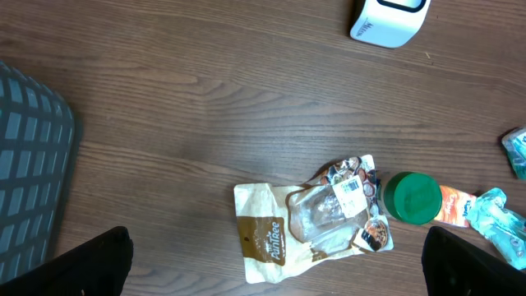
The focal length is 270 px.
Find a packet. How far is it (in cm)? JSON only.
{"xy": [311, 223], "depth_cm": 38.1}
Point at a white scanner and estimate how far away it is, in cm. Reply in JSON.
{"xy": [389, 20], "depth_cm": 37.2}
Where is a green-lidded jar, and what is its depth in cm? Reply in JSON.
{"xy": [409, 194], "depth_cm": 33.3}
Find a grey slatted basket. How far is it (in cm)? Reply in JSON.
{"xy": [39, 128], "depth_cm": 27.4}
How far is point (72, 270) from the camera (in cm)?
6.7
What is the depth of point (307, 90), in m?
0.413
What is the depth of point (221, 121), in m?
0.398
